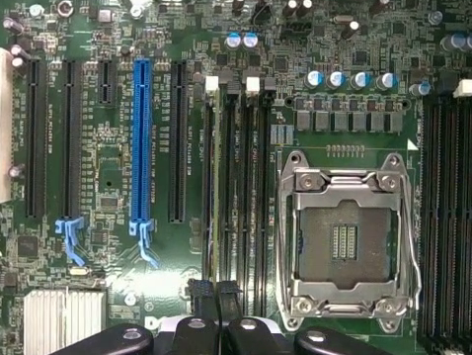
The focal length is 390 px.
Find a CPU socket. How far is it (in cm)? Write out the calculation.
Location: (346, 256)
Opposite edges: (347, 316), (350, 169)
Size in the image = sqrt((350 - 347)**2 + (316 - 169)**2) = 147 px
Actual size ~ 8.3 cm
Distance from the camera = focal length * actual size / size in the image = 390 * 8.3 / 147 = 22.0 cm
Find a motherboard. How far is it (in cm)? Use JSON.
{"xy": [275, 140], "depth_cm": 22.4}
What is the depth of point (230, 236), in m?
0.22
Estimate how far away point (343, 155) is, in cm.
22.3
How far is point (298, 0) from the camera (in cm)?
22.3
